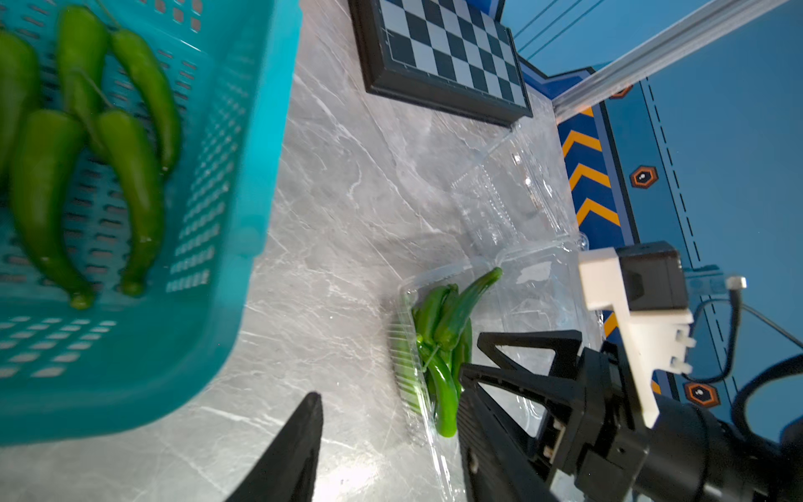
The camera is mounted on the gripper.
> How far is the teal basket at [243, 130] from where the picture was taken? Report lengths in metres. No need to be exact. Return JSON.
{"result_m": 0.14}
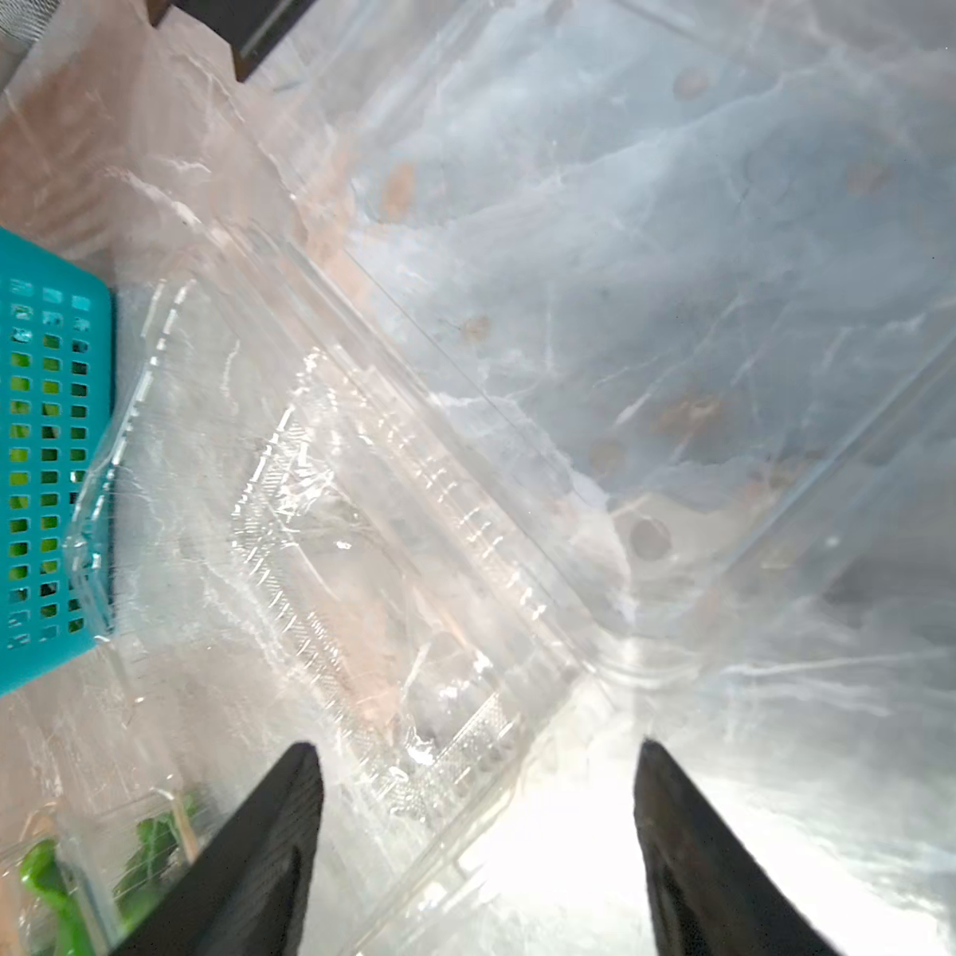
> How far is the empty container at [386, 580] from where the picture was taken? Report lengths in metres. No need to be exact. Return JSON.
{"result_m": 0.19}
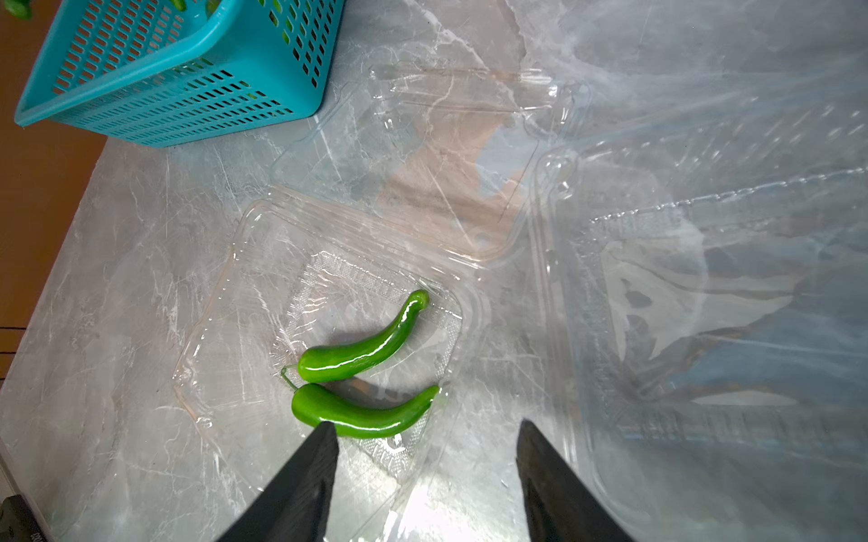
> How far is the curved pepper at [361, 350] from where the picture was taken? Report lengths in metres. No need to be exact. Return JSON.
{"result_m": 0.19}
